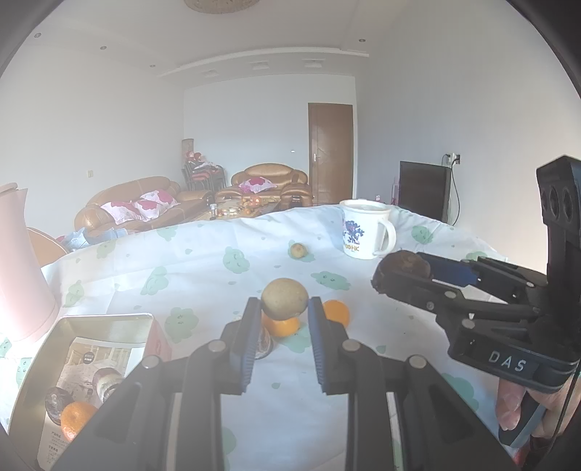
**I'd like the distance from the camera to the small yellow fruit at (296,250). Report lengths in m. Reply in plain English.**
Estimated at 0.401 m.

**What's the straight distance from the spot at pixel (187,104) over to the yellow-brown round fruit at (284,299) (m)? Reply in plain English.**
Somewhere around 5.162 m.

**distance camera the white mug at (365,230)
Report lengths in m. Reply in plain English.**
I'd estimate 0.368 m.

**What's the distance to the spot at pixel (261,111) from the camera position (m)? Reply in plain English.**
3.742 m or so.

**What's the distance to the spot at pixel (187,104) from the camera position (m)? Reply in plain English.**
Looks like 3.694 m.

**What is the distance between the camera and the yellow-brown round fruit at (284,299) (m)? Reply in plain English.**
I'd estimate 0.118 m.

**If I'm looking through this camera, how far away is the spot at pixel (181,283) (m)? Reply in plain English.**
About 0.318 m from the camera.

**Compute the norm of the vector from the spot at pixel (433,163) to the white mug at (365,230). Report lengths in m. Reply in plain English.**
1.707 m or so.

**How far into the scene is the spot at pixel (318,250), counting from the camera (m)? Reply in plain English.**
0.436 m or so.

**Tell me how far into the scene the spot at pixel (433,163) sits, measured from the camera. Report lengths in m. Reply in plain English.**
It's about 1.460 m away.

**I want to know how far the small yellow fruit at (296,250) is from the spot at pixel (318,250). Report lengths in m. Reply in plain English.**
They're about 0.056 m apart.

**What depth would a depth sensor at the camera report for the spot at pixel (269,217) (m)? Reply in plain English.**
The spot at pixel (269,217) sits about 0.462 m away.

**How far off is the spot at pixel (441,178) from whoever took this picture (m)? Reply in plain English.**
Estimated at 1.149 m.

